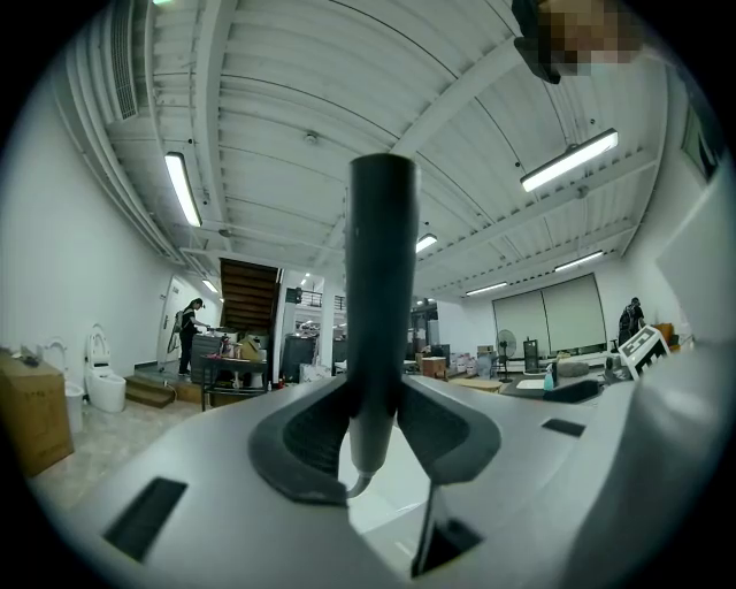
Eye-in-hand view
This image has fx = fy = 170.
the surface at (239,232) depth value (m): 2.46
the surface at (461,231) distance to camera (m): 2.46
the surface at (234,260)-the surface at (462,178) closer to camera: surface at (462,178)
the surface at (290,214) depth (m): 2.17
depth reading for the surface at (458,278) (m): 4.34
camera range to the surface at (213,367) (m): 1.81
